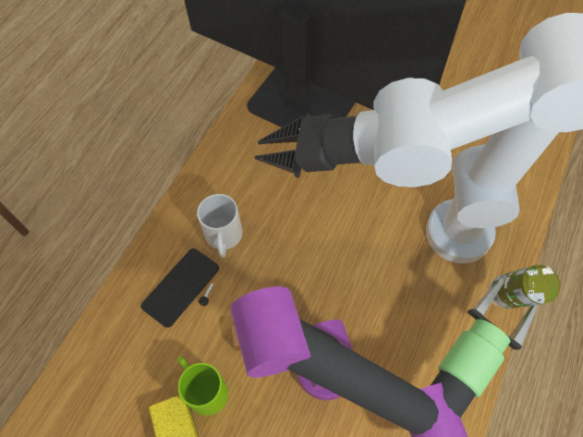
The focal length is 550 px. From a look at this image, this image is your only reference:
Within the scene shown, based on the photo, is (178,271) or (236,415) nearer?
(236,415)

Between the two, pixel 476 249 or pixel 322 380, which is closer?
pixel 322 380

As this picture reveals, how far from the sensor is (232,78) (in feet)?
7.383

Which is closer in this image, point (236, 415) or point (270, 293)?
point (270, 293)

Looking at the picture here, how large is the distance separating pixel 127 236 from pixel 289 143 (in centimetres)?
91.9

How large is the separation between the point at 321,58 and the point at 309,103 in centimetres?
14.4

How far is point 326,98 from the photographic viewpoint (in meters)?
1.286

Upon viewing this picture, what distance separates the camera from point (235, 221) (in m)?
1.051

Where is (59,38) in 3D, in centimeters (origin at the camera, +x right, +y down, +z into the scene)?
(-100.2, -77.9, 237.7)

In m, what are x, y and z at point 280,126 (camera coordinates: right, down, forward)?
(-0.026, -0.213, 1.256)

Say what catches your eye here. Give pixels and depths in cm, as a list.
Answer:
- jar (527, 287): 82.5 cm
- phone (179, 287): 107.3 cm
- monitor (330, 46): 108.1 cm
- mug (217, 217): 114.7 cm

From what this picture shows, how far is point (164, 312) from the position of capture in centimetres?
105.0

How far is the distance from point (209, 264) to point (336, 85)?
0.464 metres

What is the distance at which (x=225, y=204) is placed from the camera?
1101 mm

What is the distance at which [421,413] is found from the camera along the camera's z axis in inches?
30.75

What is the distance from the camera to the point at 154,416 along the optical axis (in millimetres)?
932

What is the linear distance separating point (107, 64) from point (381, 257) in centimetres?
169.5

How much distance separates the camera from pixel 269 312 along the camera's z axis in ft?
2.172
